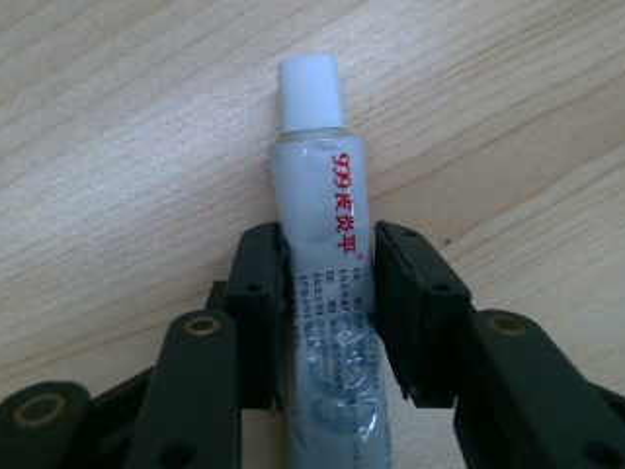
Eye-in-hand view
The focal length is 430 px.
Find a white-capped tube. Give the pixel, then the depth in cm. Return JSON. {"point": [331, 294], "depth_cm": 8.6}
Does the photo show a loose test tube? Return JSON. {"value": false}
